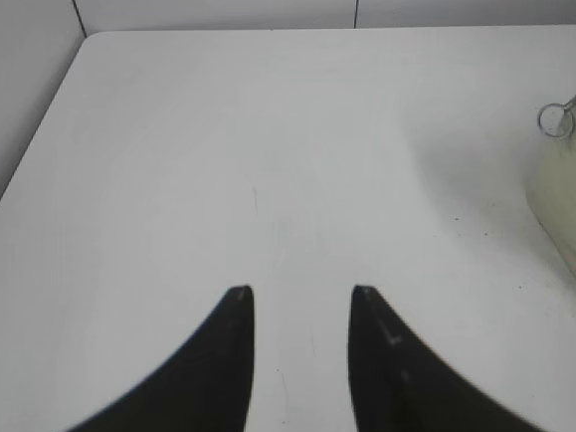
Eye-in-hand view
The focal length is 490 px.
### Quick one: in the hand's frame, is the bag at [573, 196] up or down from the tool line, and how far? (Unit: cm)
You'd move 7.3cm down.

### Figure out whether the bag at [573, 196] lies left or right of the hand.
Confirmed: right.

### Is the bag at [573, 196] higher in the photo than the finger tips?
Yes.

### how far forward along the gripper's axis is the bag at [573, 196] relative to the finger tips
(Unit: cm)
The bag at [573, 196]: 26.5cm.

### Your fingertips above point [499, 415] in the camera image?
Yes.

